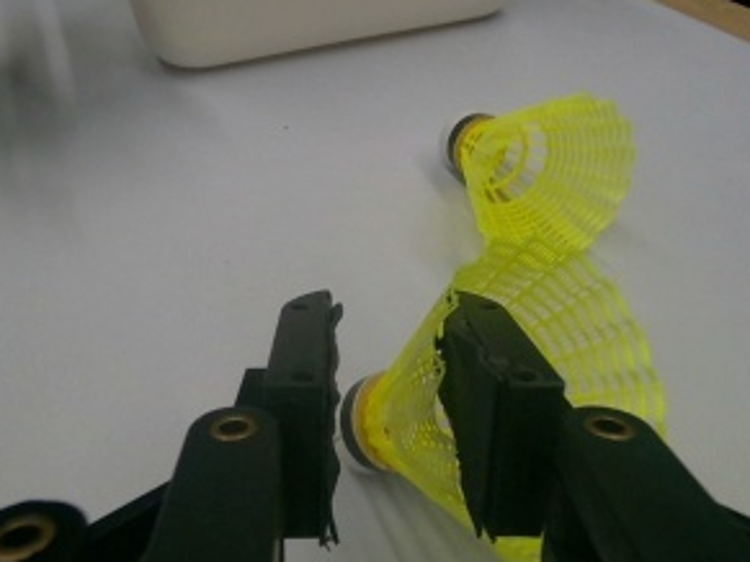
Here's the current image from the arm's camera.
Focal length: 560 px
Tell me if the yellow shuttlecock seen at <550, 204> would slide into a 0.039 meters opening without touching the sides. No
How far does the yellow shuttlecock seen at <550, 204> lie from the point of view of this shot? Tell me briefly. The depth of the yellow shuttlecock seen at <550, 204> is 0.228 meters.
